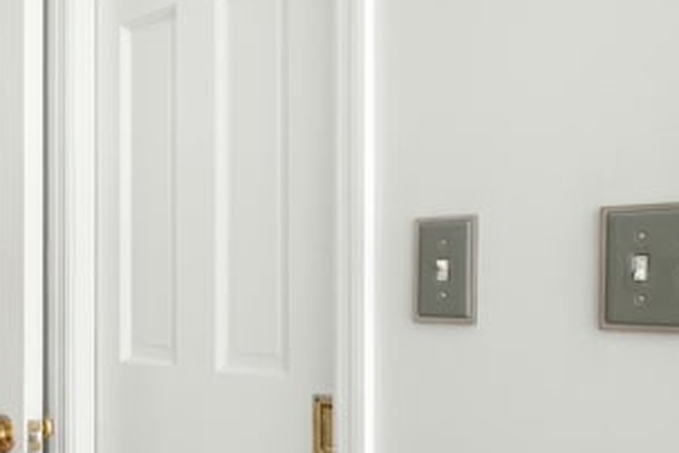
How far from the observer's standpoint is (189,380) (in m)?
1.31

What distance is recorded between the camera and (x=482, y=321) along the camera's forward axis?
0.97 m

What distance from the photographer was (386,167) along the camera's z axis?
1.06 metres

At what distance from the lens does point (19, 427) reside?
1.37m

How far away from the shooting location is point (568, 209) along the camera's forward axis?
909mm

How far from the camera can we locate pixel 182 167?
1.33m

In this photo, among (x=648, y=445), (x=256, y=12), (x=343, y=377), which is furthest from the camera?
(x=256, y=12)

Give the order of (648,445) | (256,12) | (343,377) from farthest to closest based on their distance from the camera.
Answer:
(256,12) → (343,377) → (648,445)

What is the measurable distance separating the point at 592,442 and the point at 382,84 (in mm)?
491

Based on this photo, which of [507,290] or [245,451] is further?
[245,451]

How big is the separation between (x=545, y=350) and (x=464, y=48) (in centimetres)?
35

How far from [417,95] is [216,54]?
39 cm

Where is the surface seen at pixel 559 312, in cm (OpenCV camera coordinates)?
(23, 9, 91)

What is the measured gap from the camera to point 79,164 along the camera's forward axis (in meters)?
1.43

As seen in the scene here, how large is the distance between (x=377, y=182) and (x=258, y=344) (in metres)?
0.32

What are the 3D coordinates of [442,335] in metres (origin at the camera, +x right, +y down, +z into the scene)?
(0.12, 0.13, 1.00)

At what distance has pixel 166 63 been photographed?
138 cm

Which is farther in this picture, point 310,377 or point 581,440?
point 310,377

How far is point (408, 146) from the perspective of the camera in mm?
1041

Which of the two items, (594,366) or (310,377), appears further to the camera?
(310,377)

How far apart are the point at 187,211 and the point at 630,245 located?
700 mm

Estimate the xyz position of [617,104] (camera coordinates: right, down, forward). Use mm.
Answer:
(277, -121, 881)

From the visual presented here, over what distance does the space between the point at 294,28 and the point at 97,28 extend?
0.46 m
